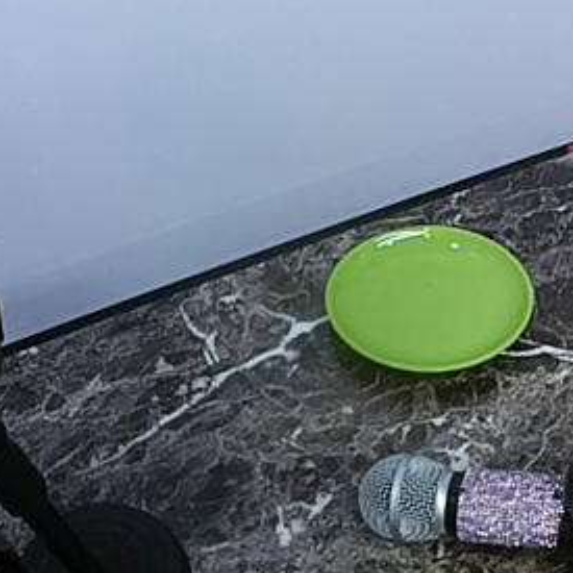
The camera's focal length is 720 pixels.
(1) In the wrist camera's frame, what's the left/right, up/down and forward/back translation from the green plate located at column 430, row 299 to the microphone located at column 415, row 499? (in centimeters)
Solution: Left by 3.5 cm, down by 10.0 cm, back by 16.5 cm
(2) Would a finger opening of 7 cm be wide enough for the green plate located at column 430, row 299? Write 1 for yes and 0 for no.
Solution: 0
